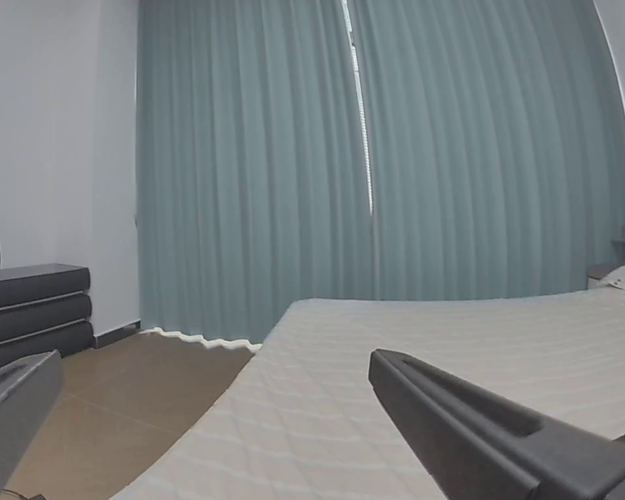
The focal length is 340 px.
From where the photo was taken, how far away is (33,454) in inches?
32.72

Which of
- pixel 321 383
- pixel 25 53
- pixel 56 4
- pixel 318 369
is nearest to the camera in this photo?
pixel 321 383

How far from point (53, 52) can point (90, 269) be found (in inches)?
64.15

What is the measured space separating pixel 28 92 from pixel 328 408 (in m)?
2.419

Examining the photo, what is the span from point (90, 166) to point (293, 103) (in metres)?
1.372

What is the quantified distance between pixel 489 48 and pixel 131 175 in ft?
8.324

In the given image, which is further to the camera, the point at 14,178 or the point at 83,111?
the point at 83,111

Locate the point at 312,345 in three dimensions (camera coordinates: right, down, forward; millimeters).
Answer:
(6, 312, 1127)

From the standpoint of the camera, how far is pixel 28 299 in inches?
55.83

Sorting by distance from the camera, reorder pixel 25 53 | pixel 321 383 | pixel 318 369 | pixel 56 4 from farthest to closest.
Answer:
pixel 56 4 → pixel 25 53 → pixel 318 369 → pixel 321 383

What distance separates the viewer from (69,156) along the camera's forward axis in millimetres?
1792

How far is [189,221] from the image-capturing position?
218.4 centimetres

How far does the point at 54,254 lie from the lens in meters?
1.877

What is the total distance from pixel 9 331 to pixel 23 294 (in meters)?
0.215

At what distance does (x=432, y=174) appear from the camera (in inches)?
75.54

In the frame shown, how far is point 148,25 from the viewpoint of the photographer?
6.886ft

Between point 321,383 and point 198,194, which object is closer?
point 321,383

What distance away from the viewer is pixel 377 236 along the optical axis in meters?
2.000

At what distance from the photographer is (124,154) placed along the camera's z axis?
2085 mm

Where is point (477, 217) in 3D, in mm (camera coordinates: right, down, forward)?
(935, -158, 1901)

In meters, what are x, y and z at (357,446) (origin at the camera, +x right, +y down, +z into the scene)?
(0.096, 0.358, 0.606)

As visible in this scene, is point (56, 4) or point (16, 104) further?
point (56, 4)

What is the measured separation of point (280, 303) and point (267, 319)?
0.445 ft
